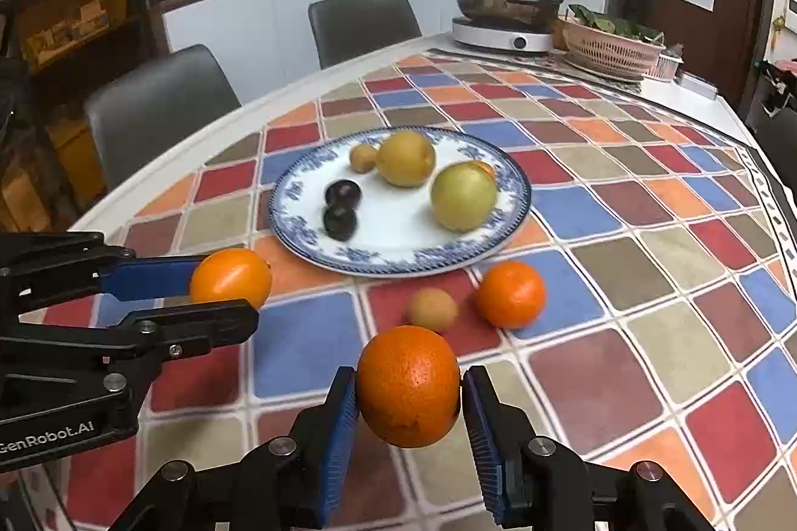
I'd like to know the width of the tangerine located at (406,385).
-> 1.2 inches
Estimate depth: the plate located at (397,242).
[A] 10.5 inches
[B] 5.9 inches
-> A
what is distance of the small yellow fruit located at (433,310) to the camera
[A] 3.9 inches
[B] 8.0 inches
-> B
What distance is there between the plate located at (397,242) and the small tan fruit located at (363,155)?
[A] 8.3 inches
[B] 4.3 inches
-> B
